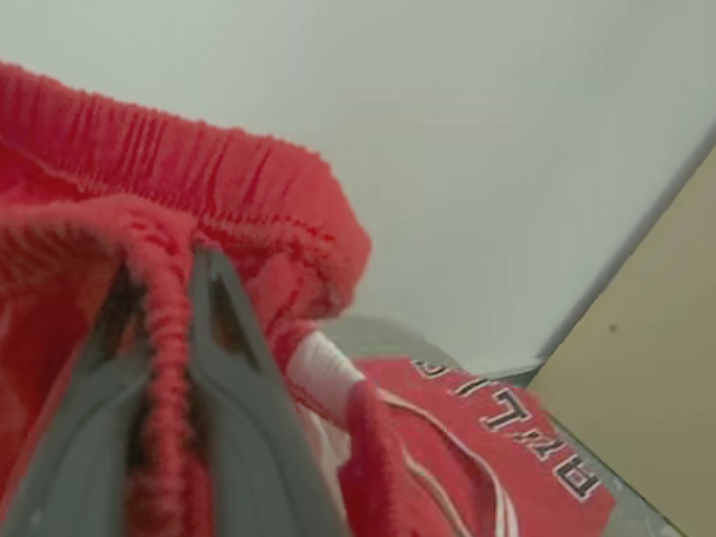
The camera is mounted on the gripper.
Q1. Does the camera see the spot at 494,536 from a shorter distance than the spot at 317,91? Write 1 for yes and 0 for no.
A1. 1

Q2. How much more distant from the viewpoint is the spot at 662,305 than the spot at 195,65? Use inches.
A2. 25.3

Q3. Is the spot at 220,47 at less than 8 inches from the camera? Write 1 for yes and 0 for no.
A3. 0

Q4. So how far away from us is the spot at 538,439 in this picture? Use inches.
A4. 20.6

